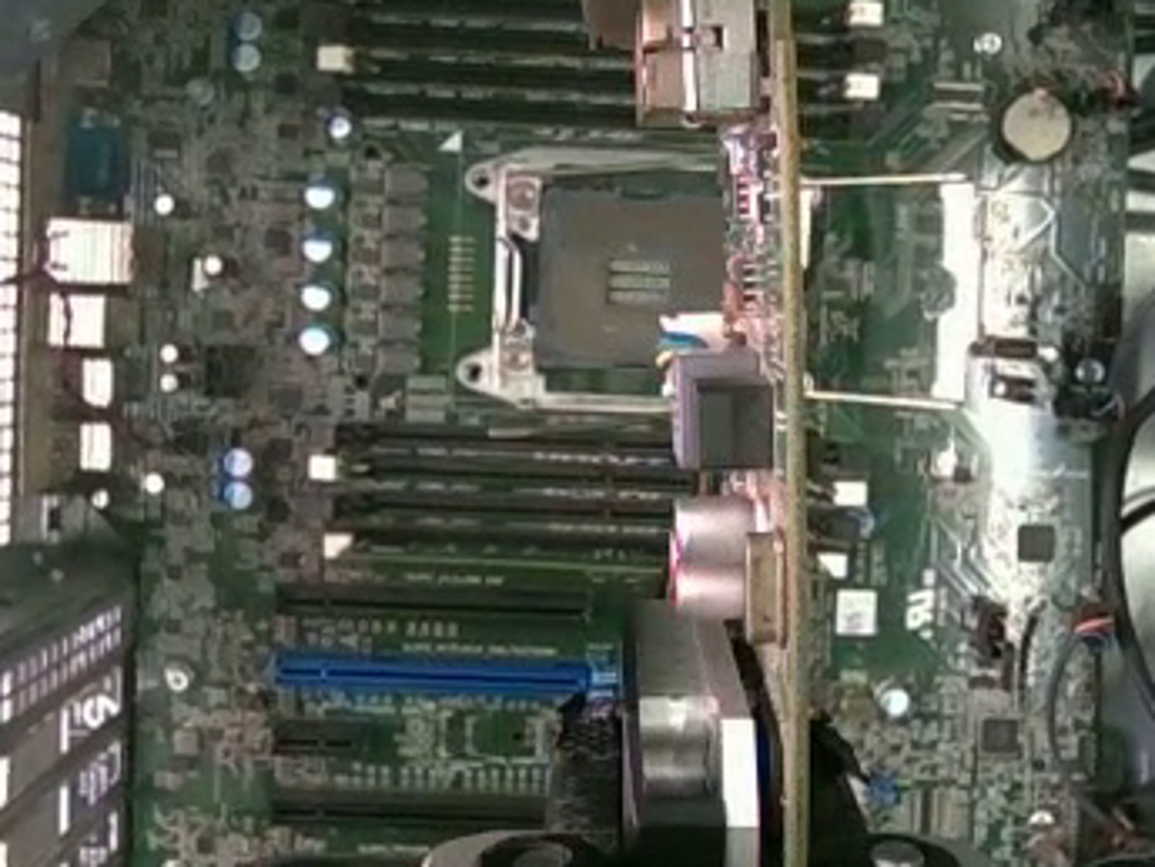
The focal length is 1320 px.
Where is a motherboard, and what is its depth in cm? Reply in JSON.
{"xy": [423, 269], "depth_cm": 38.1}
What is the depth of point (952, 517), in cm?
38.8
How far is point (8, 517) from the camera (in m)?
0.34
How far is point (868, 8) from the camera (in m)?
0.36
